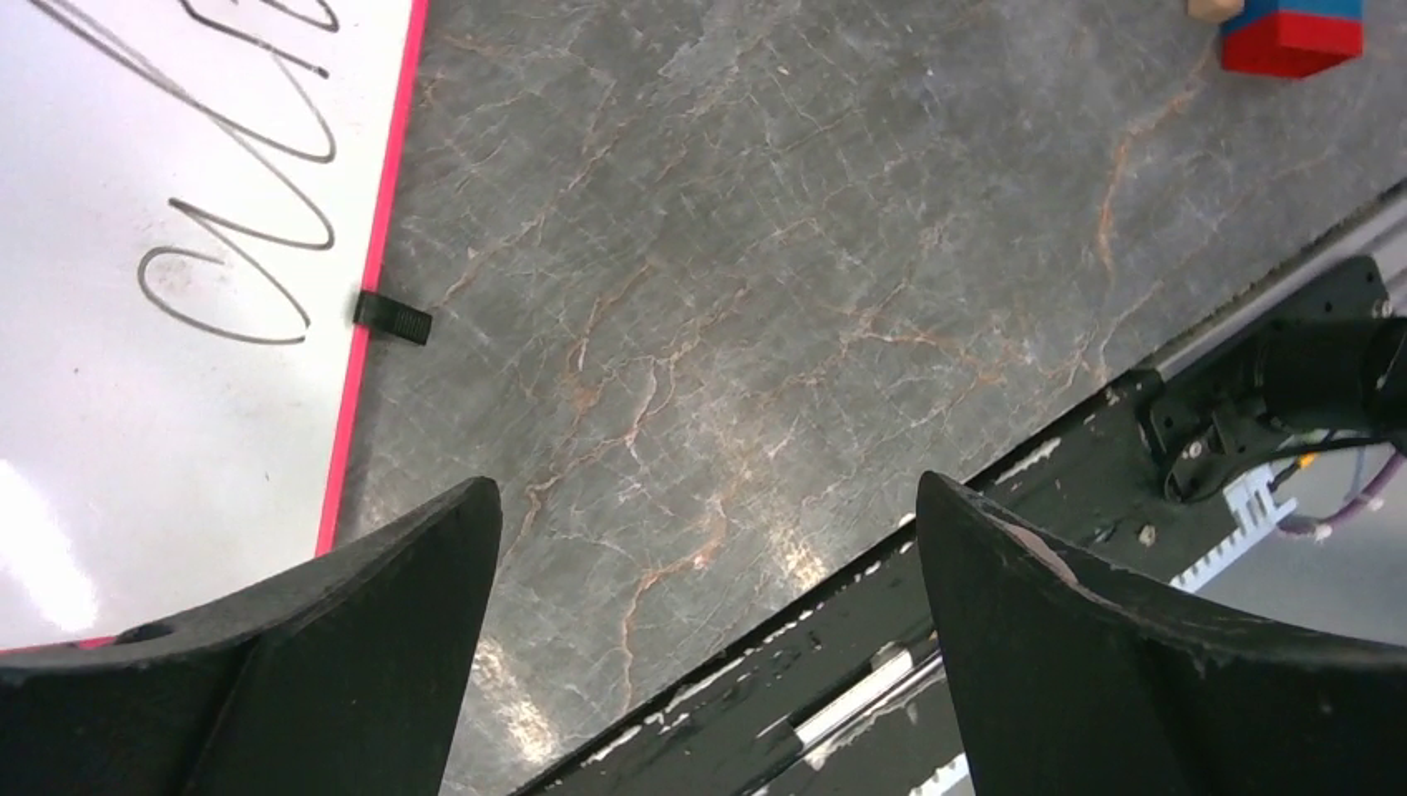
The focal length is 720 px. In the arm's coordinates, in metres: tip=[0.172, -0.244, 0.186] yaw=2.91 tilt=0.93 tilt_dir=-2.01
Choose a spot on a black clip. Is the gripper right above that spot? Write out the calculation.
Black clip: pixel (389, 315)
Spot straight below the gripper: (604, 449)
Gap right in the picture ≈ -0.084 m
Gap up in the picture ≈ 0.052 m
Picture right, in the arm's axes = (cos(yaw), sin(yaw)) = (cos(2.91), sin(2.91)) = (-0.973, 0.230)
Picture up, in the arm's axes = (-sin(yaw), cos(yaw)) = (-0.230, -0.973)
Move = gap right · picture right + gap up · picture up = -0.084 · (-0.973, 0.230) + 0.052 · (-0.230, -0.973) = (0.070, -0.070) m
Goal = tip + move = (0.172, -0.244) + (0.070, -0.070) = (0.242, -0.314) m
Distance to move = √(0.070² + (-0.070)²) = 0.099 m
Lined up (within 0.02 m)? 0.099 ≥ 0.02, so no
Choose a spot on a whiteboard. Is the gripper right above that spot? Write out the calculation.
Whiteboard: pixel (203, 128)
Spot straight below the gripper: (604, 449)
Gap right in the picture ≈ -0.131 m
Gap up in the picture ≈ 0.103 m
Picture right, in the arm's axes = (cos(yaw), sin(yaw)) = (cos(2.91), sin(2.91)) = (-0.973, 0.230)
Picture up, in the arm's axes = (-sin(yaw), cos(yaw)) = (-0.230, -0.973)
Move = gap right · picture right + gap up · picture up = -0.131 · (-0.973, 0.230) + 0.103 · (-0.230, -0.973) = (0.104, -0.130) m
Goal = tip + move = (0.172, -0.244) + (0.104, -0.130) = (0.276, -0.374) m
Distance to move = √(0.104² + (-0.130)²) = 0.166 m
Lined up (within 0.02 m)? 0.166 ≥ 0.02, so no
